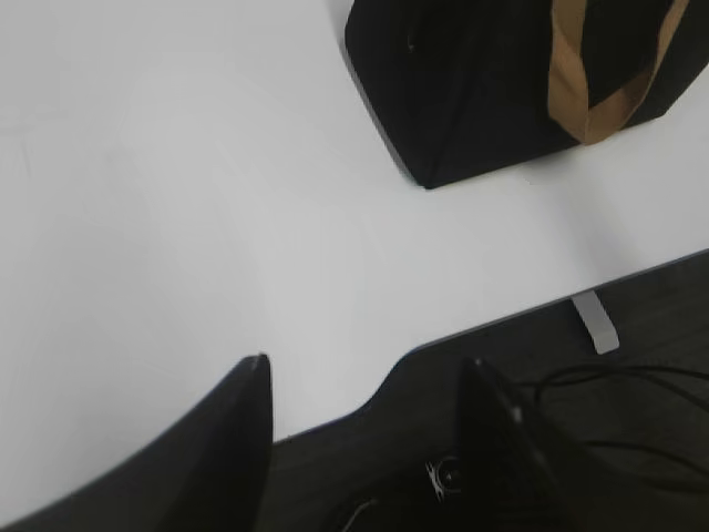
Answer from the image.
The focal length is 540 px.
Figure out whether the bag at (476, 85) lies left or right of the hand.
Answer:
Right.
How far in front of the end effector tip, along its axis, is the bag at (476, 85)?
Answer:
About 249mm.
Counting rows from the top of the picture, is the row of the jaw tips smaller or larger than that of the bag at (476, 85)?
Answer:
Larger.
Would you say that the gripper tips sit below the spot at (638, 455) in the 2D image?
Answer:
No.
